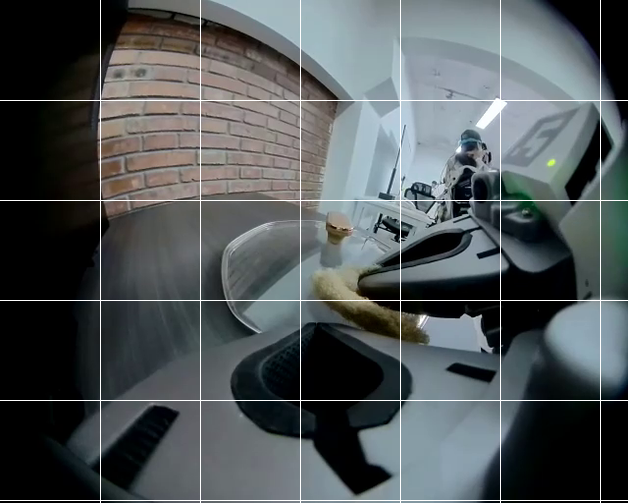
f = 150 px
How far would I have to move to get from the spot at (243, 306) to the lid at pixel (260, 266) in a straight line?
About 6.7 centimetres.
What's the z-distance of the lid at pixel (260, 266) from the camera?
About 19.3 centimetres.
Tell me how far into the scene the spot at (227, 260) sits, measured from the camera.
About 18.7 centimetres.
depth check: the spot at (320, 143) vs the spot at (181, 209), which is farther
The spot at (320, 143).
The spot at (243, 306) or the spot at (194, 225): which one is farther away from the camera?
The spot at (194, 225).
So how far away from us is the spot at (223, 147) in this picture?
About 45.4 centimetres.
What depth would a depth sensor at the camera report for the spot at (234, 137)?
About 46.4 centimetres.
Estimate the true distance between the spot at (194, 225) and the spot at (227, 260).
About 17.7 centimetres.
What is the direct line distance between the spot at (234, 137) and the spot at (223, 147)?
About 6.4 centimetres.
